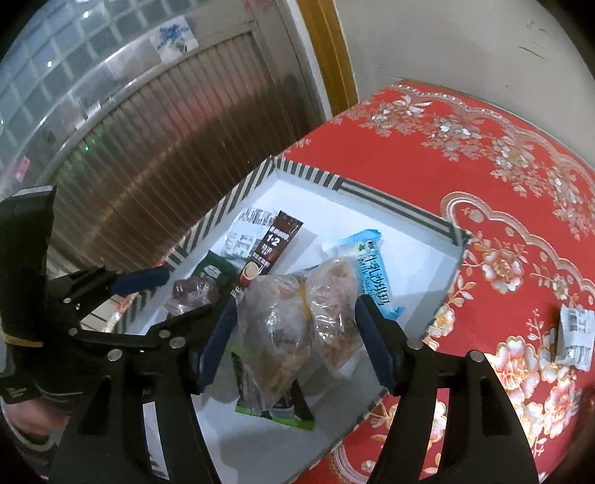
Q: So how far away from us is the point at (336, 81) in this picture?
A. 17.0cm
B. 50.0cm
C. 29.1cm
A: B
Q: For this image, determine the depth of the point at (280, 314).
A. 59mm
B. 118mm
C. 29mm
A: B
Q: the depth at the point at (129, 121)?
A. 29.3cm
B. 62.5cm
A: A
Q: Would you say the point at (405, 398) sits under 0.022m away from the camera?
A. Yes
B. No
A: B
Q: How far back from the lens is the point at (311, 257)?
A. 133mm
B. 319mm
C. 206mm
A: C
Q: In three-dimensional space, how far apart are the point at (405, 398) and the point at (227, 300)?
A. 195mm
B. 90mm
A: B
